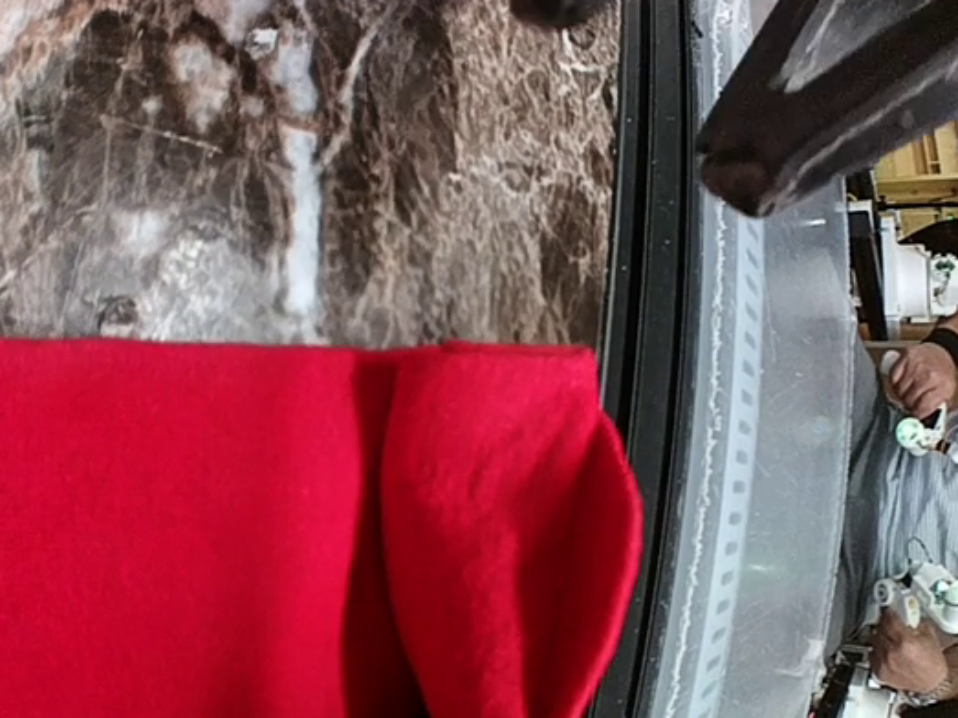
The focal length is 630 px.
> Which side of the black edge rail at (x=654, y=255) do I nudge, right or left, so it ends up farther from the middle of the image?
left
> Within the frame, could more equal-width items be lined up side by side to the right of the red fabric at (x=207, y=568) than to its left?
yes
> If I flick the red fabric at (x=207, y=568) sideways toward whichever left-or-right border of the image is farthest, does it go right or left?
right
